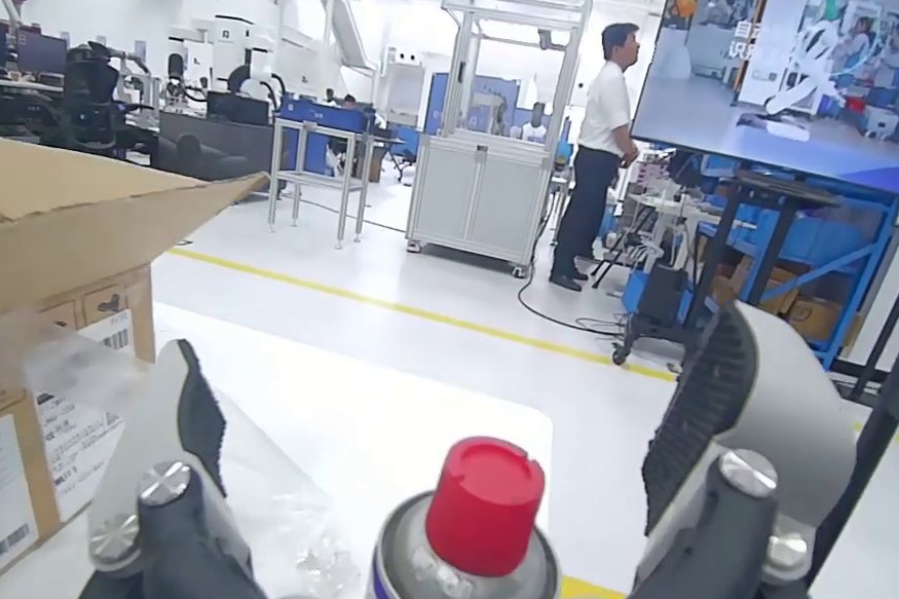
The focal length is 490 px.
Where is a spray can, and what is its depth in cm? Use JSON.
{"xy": [461, 559], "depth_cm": 14.0}
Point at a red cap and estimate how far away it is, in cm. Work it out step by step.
Position in the image: (489, 488)
Edges: (465, 571), (504, 442)
Apparent size = sqrt((504 - 465)**2 + (571 - 442)**2) = 135 px
Actual size ~ 3.9 cm
Distance from the camera = focal length * actual size / apparent size = 490 * 3.9 / 135 = 14.2 cm
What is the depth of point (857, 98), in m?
2.007
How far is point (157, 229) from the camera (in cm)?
26.7
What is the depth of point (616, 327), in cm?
292.9
